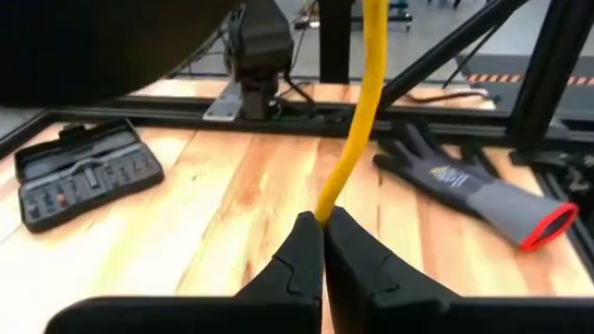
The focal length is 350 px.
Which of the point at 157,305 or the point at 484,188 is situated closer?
the point at 157,305

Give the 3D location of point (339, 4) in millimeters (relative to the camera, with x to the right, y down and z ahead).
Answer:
(98, -377, 825)

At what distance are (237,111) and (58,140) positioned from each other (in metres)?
0.266

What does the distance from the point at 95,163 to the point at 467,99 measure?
0.569 metres

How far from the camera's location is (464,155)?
46.4cm

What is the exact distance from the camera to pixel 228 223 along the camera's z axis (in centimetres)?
38.7

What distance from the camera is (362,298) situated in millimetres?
64

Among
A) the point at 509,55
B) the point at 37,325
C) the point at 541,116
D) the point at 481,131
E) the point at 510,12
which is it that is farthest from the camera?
the point at 509,55

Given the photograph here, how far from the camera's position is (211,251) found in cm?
35.6

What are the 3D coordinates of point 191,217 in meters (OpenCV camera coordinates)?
(-0.120, 0.057, 0.396)

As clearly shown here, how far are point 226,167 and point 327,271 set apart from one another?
39.9 cm

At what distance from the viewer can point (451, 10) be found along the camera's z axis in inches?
141.02

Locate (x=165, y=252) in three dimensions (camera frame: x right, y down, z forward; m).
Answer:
(-0.135, 0.088, 0.356)

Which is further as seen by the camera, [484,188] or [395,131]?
[395,131]

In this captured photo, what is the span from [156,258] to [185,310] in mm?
351

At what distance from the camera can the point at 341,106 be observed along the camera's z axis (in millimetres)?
554

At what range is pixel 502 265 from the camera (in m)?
0.331

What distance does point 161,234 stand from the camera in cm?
37.7

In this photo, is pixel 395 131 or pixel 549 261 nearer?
pixel 549 261

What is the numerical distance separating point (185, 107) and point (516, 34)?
321.5 cm

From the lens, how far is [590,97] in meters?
2.020

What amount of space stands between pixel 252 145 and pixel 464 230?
0.968 feet

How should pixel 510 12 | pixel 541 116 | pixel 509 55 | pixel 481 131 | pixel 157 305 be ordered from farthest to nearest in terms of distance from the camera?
1. pixel 509 55
2. pixel 481 131
3. pixel 541 116
4. pixel 510 12
5. pixel 157 305
